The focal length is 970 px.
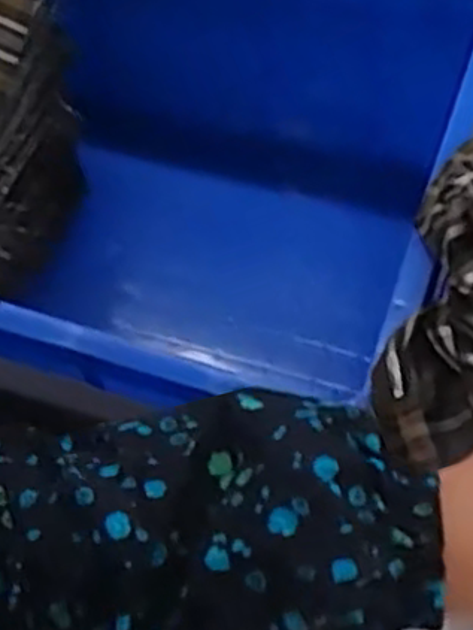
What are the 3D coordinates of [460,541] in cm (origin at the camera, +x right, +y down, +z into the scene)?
(8.1, 8.3, 36.4)

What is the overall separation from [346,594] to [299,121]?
509 millimetres

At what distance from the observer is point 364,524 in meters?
0.36

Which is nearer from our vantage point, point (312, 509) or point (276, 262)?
point (312, 509)

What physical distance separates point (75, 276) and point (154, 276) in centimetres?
7.1

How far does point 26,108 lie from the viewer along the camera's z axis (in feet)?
2.31

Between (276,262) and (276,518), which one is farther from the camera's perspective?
(276,262)

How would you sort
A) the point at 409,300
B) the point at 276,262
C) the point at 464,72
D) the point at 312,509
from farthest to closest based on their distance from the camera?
1. the point at 276,262
2. the point at 464,72
3. the point at 409,300
4. the point at 312,509

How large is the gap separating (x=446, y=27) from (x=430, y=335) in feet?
0.95

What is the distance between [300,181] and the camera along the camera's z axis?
2.707 ft

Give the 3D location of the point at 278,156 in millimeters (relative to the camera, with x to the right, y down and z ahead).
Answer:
(34, -132, 816)

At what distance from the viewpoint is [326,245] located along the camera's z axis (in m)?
0.82

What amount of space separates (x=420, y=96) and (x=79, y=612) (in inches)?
20.21

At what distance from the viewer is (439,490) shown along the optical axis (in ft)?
1.23

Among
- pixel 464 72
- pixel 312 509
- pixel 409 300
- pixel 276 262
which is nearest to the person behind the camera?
pixel 312 509

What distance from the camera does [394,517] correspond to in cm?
36.2

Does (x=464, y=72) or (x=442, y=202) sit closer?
(x=442, y=202)

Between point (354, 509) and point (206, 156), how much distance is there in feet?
1.67

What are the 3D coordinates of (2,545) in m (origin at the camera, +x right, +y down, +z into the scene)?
(-0.092, 0.090, 0.371)

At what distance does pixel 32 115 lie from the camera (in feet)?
2.35

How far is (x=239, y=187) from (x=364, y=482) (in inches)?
19.54

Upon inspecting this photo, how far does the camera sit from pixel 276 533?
354 millimetres

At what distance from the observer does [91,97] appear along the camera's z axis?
0.80 m
